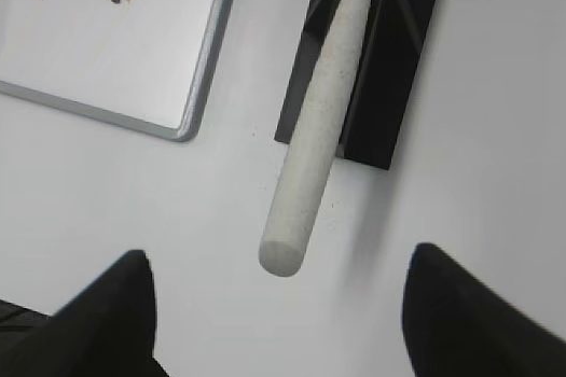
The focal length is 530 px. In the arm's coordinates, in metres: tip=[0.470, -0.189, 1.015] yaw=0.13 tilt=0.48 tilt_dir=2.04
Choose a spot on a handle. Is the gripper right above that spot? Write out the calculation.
Handle: pixel (303, 178)
Going straight down, the gripper lands at: (334, 225)
Error right in the image: about -0.004 m
Error up in the image: about 0.028 m
Image right, in the arm's axes = (cos(yaw), sin(yaw)) = (cos(0.13), sin(0.13)) = (0.992, 0.130)
Image up, in the arm's axes = (-sin(yaw), cos(yaw)) = (-0.130, 0.992)
Move = error right * image right + error up * image up = -0.004 * (0.992, 0.130) + 0.028 * (-0.130, 0.992) = (-0.008, 0.027) m
Goal = tip + move = (0.470, -0.189) + (-0.008, 0.027) = (0.462, -0.162) m
Distance to move = sqrt((-0.008)^2 + 0.027^2) = 0.028 m
Lined up (within 0.02 m)? 0.028 >= 0.02, so no
